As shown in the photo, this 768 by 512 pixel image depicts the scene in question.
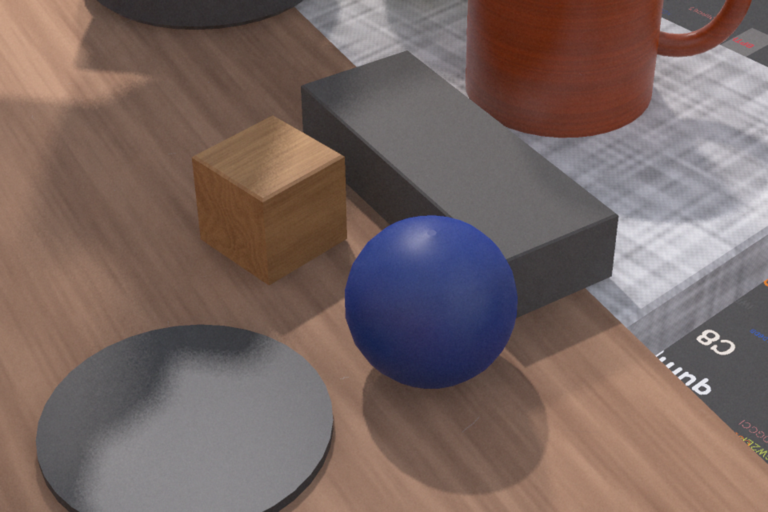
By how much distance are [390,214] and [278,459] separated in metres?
0.131

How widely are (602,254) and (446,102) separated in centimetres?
9.5

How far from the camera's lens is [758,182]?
0.578 m

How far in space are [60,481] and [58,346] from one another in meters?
0.069

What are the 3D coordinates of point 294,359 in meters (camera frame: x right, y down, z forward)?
(-0.030, 0.035, 0.491)

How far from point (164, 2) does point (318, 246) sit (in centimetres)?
18.6

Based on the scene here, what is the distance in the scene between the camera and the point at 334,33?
2.213ft

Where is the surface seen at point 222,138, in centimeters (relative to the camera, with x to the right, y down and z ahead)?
(-6.8, -4.9, 60.5)

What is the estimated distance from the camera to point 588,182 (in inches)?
22.80

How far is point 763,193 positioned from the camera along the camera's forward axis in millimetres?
572

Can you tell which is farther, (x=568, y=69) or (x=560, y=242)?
(x=568, y=69)

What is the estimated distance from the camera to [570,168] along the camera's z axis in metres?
0.587

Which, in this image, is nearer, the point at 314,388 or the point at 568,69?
the point at 314,388

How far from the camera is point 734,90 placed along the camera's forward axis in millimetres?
632

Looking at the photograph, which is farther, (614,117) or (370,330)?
(614,117)

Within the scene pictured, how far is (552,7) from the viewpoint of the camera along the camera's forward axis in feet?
1.862

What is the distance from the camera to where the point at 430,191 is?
524mm
